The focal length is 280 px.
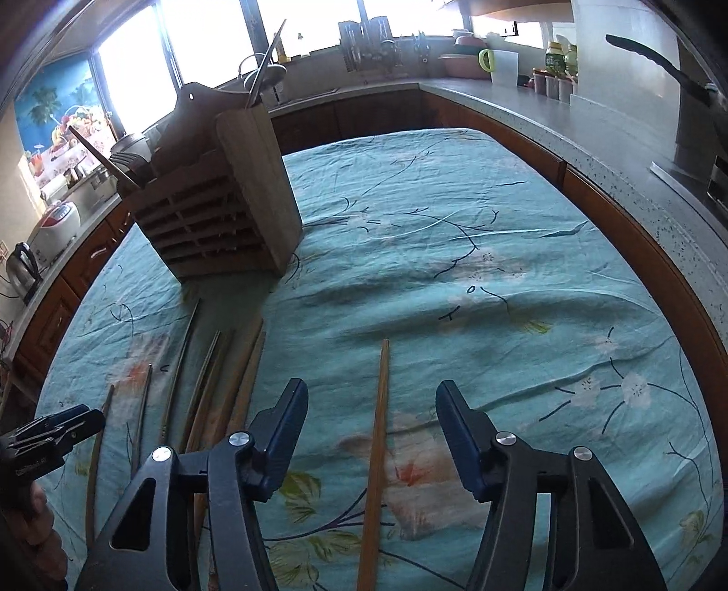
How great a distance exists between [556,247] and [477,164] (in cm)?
18.1

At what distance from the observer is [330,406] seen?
144 mm

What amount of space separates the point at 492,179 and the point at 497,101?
1.063 ft

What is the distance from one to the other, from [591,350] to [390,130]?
1.178 m

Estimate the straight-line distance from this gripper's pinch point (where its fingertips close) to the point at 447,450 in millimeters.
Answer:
47

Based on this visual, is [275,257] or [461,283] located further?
[275,257]

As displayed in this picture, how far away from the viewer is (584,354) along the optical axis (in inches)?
5.08

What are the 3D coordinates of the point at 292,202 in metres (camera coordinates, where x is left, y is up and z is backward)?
(0.069, 0.099, -0.232)

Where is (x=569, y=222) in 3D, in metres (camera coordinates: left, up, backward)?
(-0.191, 0.085, -0.208)

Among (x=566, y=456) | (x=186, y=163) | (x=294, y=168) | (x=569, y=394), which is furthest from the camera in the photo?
(x=294, y=168)

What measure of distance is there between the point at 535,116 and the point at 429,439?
0.492 m

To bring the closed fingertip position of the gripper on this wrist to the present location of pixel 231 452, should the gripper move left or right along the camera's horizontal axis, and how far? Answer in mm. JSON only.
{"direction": "left", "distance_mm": 41}

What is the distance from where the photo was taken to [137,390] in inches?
6.69

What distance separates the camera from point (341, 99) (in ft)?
2.925

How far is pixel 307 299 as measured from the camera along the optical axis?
0.198 meters

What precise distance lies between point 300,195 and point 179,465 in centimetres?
32.3

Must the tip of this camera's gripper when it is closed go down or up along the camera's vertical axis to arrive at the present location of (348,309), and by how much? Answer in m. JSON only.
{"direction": "up", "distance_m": 0.038}

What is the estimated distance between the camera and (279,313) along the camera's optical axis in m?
0.195

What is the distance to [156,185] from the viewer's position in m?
0.158

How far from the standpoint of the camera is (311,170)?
37.1 cm

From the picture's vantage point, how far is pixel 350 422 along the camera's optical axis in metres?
0.136

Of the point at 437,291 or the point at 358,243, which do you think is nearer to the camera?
the point at 437,291

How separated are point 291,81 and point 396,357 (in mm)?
1698

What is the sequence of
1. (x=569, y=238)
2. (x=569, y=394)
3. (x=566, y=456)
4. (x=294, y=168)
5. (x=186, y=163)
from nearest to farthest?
(x=566, y=456) < (x=569, y=394) < (x=186, y=163) < (x=569, y=238) < (x=294, y=168)

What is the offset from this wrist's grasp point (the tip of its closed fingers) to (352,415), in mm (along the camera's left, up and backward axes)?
(10, -17, -9)

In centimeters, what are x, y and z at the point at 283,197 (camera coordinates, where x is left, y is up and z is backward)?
(7.2, 9.6, -21.4)

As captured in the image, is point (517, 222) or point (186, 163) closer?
point (186, 163)
